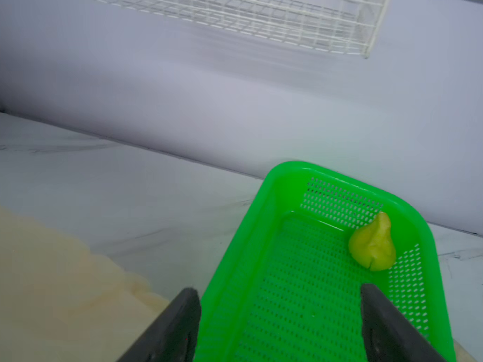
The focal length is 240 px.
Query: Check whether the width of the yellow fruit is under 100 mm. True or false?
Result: True.
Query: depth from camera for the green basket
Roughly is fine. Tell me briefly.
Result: Close to 323 mm.
